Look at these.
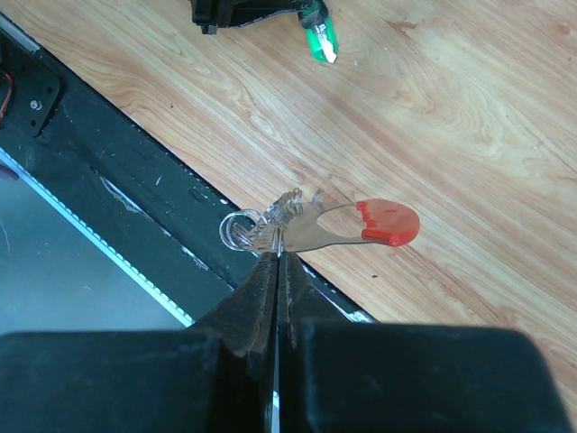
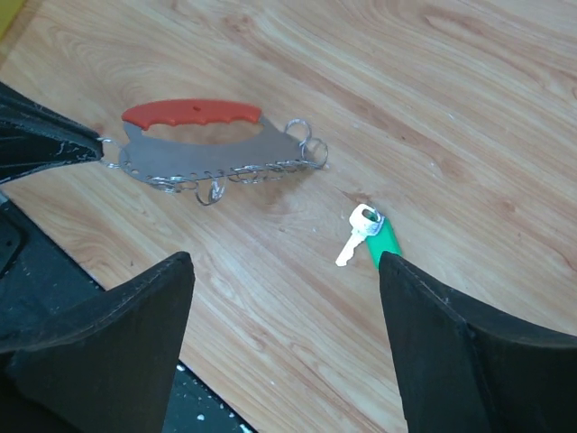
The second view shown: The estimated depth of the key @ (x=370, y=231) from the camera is 11.9 in.
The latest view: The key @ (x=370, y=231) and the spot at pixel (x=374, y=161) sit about 2.2 in from each other.
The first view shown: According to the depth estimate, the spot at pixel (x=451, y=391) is 1.2 in from the camera.
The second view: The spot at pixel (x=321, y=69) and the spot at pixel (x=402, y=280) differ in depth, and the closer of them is the spot at pixel (x=402, y=280).
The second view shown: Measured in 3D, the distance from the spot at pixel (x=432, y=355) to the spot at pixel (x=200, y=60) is 13.4 in.
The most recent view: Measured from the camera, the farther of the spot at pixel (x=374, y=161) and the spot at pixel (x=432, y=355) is the spot at pixel (x=374, y=161).
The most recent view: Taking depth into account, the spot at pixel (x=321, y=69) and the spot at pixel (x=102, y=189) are 9.2 in apart.
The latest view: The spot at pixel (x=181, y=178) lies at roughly 9.6 in from the camera.
